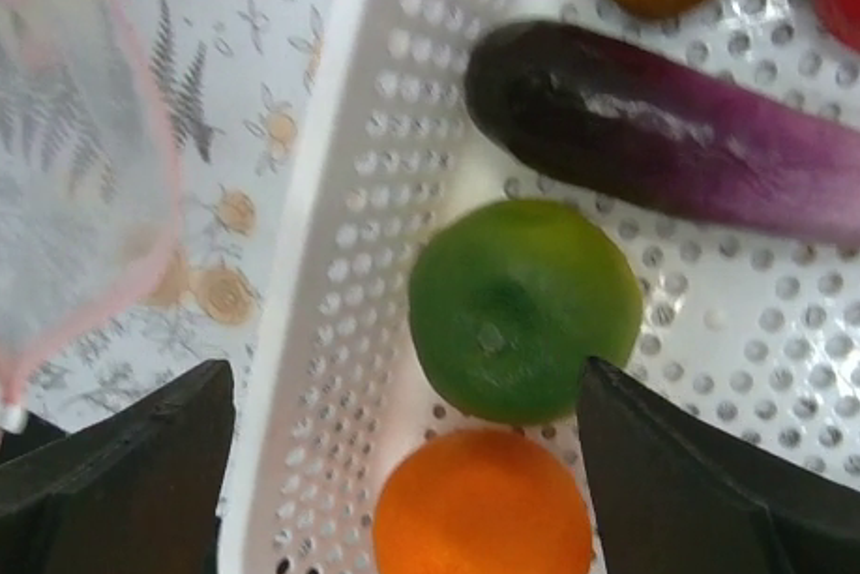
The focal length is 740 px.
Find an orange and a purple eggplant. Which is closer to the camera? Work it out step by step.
Orange: pixel (482, 533), depth ≈ 22.8 cm
Purple eggplant: pixel (607, 117), depth ≈ 20.3 cm
Compare the depths: 20.3 < 22.8
Answer: purple eggplant
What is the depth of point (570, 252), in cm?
21.2
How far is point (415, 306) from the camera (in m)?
0.232
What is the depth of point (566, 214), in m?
0.221
